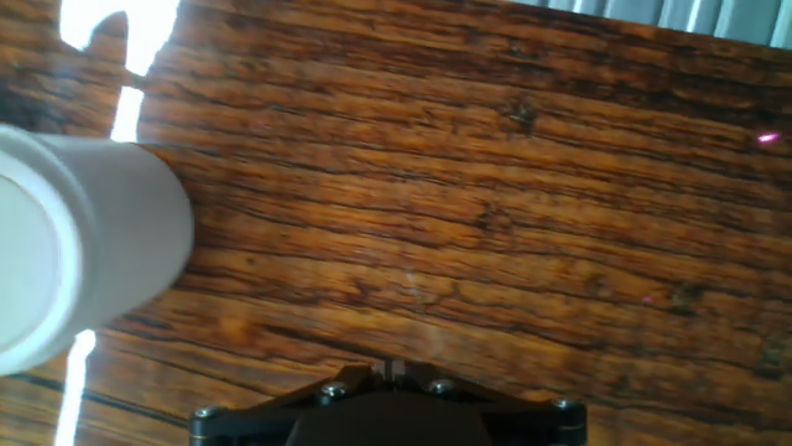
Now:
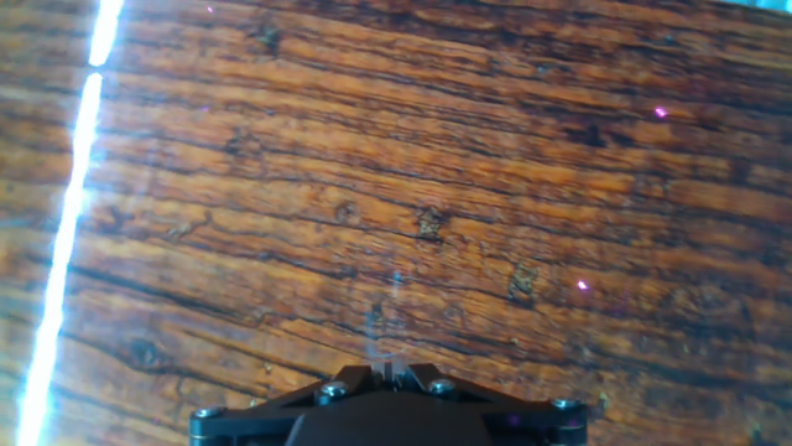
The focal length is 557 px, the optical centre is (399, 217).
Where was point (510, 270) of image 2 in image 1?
[759, 342]
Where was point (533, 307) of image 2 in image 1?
[780, 378]
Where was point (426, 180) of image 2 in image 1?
[679, 254]
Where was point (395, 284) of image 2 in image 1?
[643, 356]
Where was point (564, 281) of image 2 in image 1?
out of view
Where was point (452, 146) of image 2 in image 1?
[707, 222]
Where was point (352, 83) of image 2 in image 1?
[607, 160]
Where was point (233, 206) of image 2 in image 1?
[480, 278]
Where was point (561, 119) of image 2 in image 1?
out of view
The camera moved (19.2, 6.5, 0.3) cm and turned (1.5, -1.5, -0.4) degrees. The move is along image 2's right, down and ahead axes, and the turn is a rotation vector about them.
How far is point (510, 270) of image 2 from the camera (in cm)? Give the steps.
Same point in image 1: (759, 342)
Lens distortion: small
With the camera's turn undone = (759, 342) rotated by (-1.5, 1.5, 0.4) degrees = (781, 362)
Disparity in x = 781 - 510 = 271 px
Pixels from centre = 781 - 399 = 382 px
Depth = (focal length * move right - pixels from centre * move ahead) / disparity = (557 * 19.2 - 382 * 0.3) / 271 = (10694.4 - 114.6) / 271 = 10579.8 / 271 = 39.0 cm
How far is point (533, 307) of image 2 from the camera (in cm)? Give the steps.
Same point in image 1: (780, 378)
Lens distortion: small
With the camera's turn undone = (780, 378) rotated by (-1.5, 1.5, 0.4) degrees = (804, 400)
Disparity in x = 804 - 533 = 271 px
Pixels from centre = 804 - 399 = 405 px
Depth = (focal length * move right - pixels from centre * move ahead) / disparity = (557 * 19.2 - 405 * 0.3) / 271 = (10694.4 - 121.5) / 271 = 10572.9 / 271 = 39.0 cm
